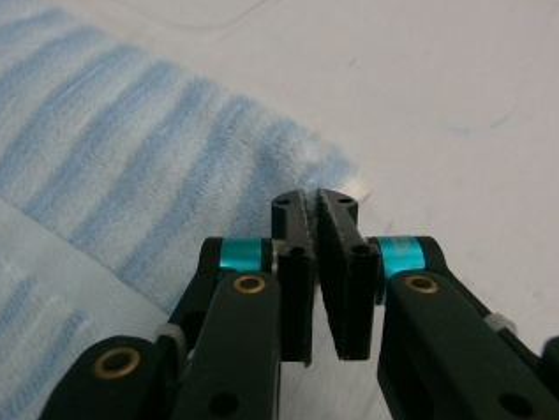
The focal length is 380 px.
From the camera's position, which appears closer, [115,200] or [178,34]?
[115,200]

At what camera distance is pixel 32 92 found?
13.0 cm

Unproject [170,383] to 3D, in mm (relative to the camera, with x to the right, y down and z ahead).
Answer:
(-16, 25, 55)

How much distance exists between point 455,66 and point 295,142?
0.395 feet

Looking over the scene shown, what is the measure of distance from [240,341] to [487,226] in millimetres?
124

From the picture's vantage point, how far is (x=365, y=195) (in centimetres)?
14.5

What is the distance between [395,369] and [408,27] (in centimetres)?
19.1

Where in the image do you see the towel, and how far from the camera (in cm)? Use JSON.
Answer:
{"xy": [74, 131], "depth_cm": 12.2}

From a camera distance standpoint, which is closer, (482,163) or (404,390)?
(404,390)

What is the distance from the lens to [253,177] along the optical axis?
0.381 feet

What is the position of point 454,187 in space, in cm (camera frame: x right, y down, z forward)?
(6.9, -0.9, 15.3)

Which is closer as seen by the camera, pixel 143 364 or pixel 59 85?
pixel 143 364

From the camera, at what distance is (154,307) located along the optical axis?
94 millimetres

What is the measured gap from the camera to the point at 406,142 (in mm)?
162

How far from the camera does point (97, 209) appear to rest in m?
0.108

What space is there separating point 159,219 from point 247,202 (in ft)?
0.084

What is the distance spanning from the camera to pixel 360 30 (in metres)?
0.197

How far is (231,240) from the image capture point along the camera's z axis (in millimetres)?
81
